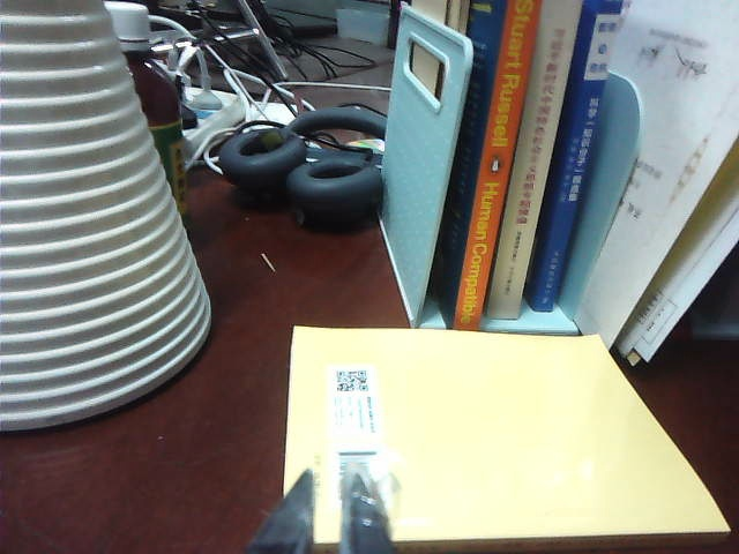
Relative to the end effector, the blue book at (x=598, y=17) falls on the right.
The along-axis distance from the fingertips to the blue book at (x=598, y=17) works out to 9.2 in.
